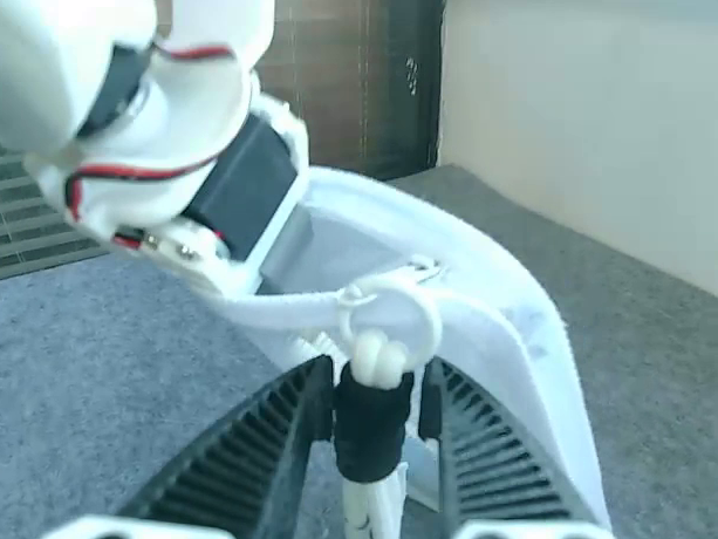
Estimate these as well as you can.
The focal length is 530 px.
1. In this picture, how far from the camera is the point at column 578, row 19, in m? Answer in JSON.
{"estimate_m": 0.493}
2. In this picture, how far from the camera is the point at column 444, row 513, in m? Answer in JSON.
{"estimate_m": 0.082}
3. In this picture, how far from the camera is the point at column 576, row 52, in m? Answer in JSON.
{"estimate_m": 0.504}
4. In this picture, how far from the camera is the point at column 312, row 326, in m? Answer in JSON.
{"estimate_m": 0.135}
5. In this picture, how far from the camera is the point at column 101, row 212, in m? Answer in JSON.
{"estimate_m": 0.118}
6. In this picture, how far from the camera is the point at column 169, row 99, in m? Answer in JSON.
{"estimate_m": 0.130}
